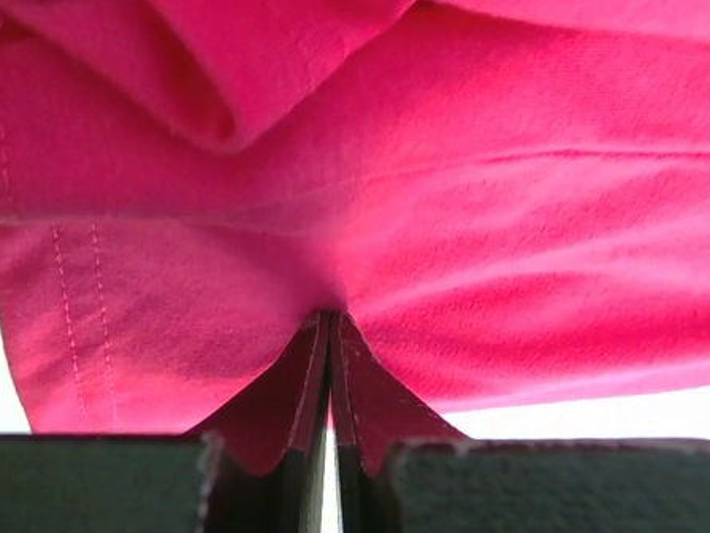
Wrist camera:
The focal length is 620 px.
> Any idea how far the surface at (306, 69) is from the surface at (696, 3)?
about 5.2 centimetres
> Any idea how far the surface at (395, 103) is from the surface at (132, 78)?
about 3.7 centimetres
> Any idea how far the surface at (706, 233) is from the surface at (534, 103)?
about 6.2 centimetres
